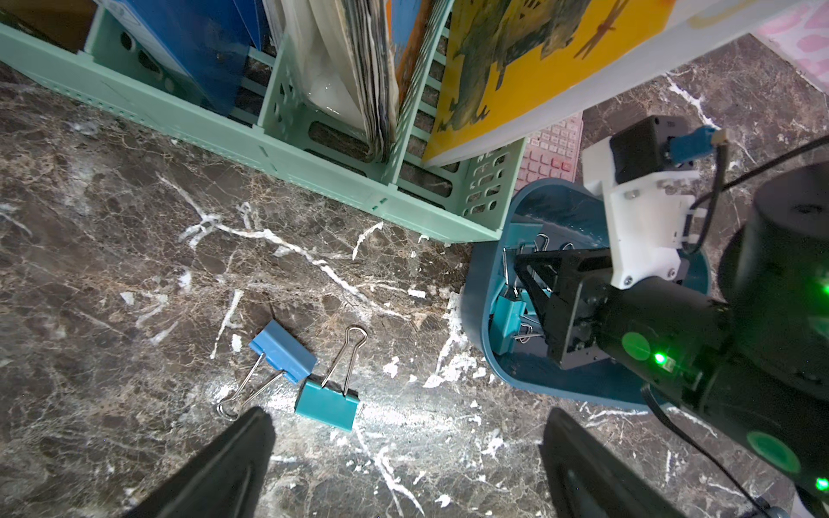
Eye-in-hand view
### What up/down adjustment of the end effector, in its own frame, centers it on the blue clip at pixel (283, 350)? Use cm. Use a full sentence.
For the arm to point straight at the blue clip at pixel (283, 350), its up/down shift in the gripper's frame is 7.7 cm down.

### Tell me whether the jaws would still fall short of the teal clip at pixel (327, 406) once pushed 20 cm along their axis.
no

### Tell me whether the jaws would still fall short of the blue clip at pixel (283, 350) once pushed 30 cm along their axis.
no

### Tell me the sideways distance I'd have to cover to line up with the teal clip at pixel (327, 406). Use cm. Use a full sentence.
The TCP must translate sideways to align with the teal clip at pixel (327, 406), by 6.6 cm to the left.

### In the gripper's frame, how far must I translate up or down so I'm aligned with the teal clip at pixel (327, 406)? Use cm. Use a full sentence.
The up/down offset of the teal clip at pixel (327, 406) from the tool axis, in the gripper's frame, is 13.0 cm down.

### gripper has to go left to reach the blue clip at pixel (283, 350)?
yes

